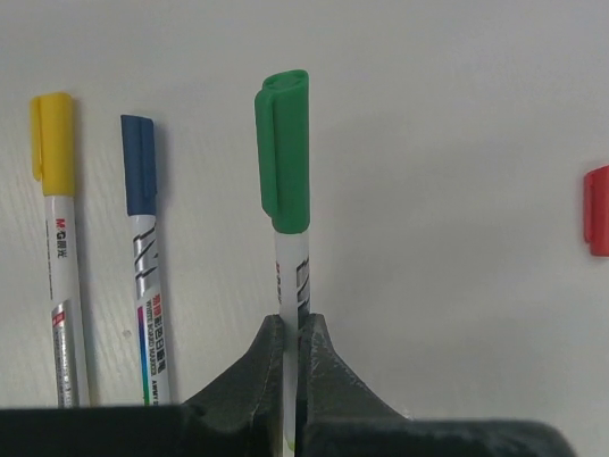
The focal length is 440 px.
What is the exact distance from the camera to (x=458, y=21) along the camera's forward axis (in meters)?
0.203

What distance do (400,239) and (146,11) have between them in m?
0.146

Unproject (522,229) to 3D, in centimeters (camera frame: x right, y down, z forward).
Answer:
(9.8, 0.0, 19.5)

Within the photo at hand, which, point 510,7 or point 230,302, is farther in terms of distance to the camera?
point 510,7

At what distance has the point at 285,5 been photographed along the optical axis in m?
0.198

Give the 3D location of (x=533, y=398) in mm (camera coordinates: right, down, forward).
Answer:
(101, 75, 187)

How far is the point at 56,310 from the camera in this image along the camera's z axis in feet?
0.559

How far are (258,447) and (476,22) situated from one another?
8.22 inches

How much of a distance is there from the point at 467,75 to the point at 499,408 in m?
0.149

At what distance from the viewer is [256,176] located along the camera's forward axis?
0.621 ft

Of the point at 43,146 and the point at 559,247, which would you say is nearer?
the point at 43,146

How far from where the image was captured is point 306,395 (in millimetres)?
82

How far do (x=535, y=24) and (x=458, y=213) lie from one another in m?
0.098

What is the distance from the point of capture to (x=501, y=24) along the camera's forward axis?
0.204m

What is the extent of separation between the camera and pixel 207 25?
0.195m

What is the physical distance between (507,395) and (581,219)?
0.086m

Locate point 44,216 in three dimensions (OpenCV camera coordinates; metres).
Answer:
(-0.105, -0.005, 0.182)

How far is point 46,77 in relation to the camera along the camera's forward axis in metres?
0.188

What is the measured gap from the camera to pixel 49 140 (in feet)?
0.574

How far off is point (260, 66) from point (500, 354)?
163 millimetres
